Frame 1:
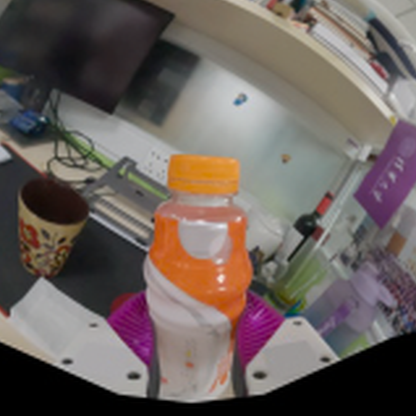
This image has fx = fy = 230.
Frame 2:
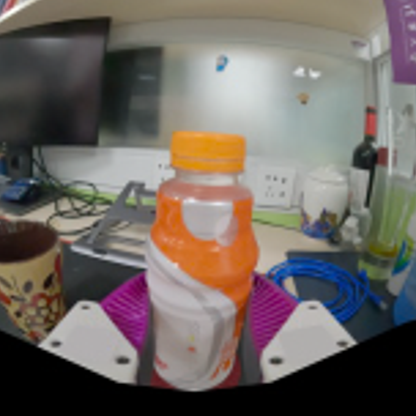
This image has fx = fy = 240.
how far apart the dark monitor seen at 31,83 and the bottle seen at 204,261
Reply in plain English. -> The vector from the dark monitor seen at 31,83 to the bottle seen at 204,261 has a length of 60.2 cm.
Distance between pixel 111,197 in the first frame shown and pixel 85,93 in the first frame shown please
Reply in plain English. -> From pixel 111,197 in the first frame shown to pixel 85,93 in the first frame shown it is 28.5 cm.
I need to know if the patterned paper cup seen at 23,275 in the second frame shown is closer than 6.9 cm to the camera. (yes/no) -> No.
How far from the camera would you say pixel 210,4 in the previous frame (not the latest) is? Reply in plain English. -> The distance from the camera to pixel 210,4 in the previous frame (not the latest) is 29.7 cm.
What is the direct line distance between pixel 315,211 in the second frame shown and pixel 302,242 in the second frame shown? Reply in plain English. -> The direct distance between pixel 315,211 in the second frame shown and pixel 302,242 in the second frame shown works out to 6.9 cm.
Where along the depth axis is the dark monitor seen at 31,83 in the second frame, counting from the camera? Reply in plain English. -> The estimated depth of the dark monitor seen at 31,83 in the second frame from the camera is 39.5 cm.
